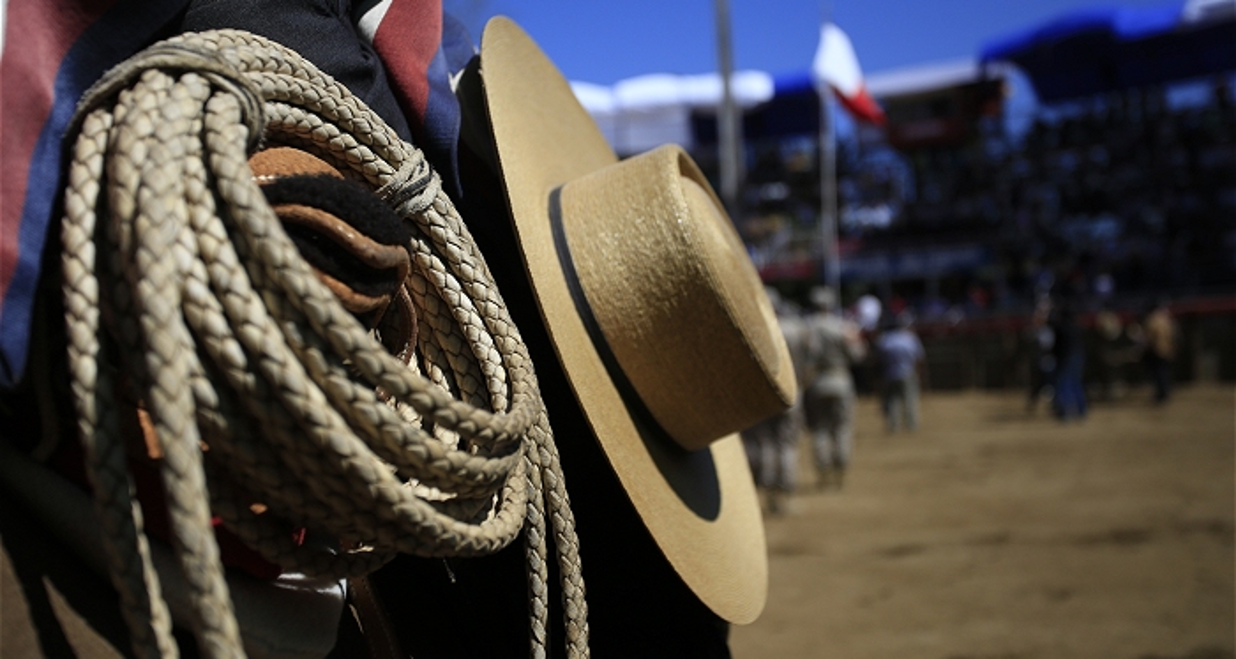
(1) longest dimension the straw hat near [645, 320]
[centimetres] No need to be exact. Tell me briefly.
Solution: Probably 38 cm.
(2) distance camera the hat crown
[centimetres] No need to be exact. Tell me briefly.
Solution: It's 94 cm away.
